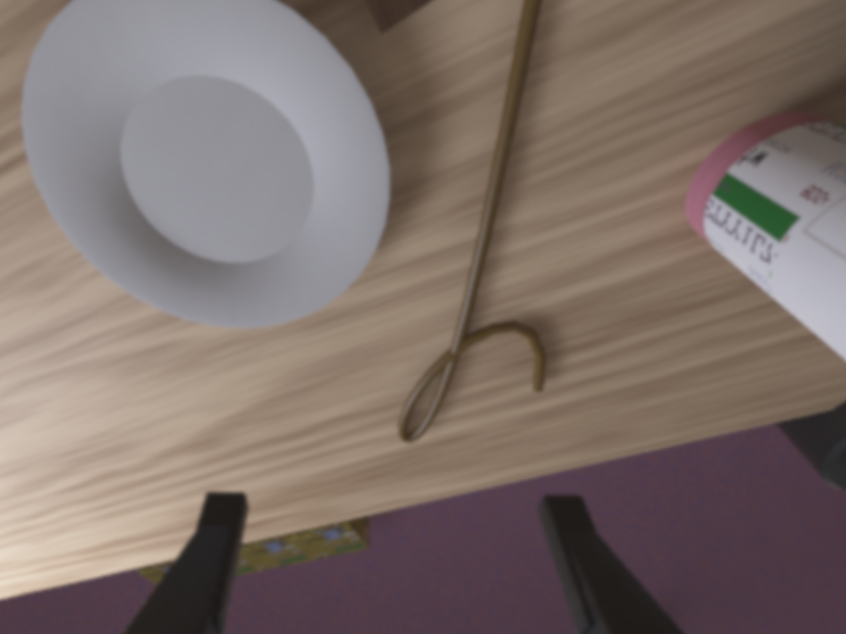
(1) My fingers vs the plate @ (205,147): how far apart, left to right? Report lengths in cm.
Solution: Left: 7.1 centimeters.
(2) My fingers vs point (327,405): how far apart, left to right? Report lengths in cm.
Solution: Left: 2.8 centimeters.
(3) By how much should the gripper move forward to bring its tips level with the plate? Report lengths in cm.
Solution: 13.3 centimeters.
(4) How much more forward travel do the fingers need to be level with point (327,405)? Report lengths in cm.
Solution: 14.0 centimeters.
